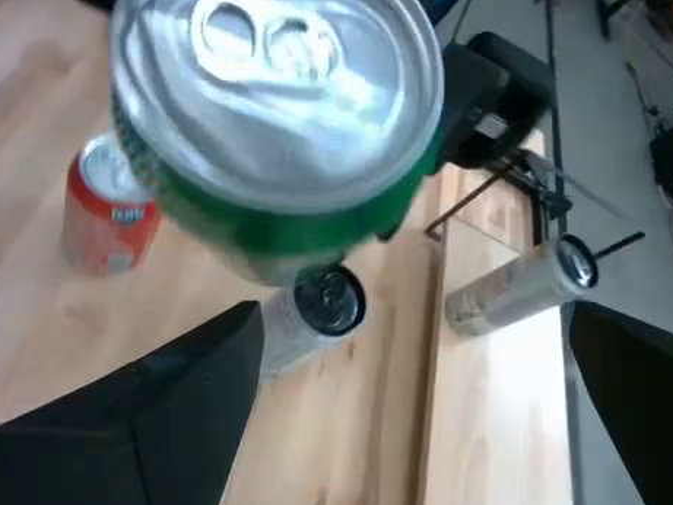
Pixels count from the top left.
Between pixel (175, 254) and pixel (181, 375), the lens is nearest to pixel (181, 375).
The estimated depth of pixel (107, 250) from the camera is 0.383 meters.
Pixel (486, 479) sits 0.446 meters from the camera.
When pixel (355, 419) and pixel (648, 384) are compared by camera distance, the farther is pixel (355, 419).
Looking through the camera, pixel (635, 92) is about 3.286 meters away.
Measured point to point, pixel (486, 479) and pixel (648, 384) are 0.431 meters apart.
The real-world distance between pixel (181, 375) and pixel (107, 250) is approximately 0.346 meters.
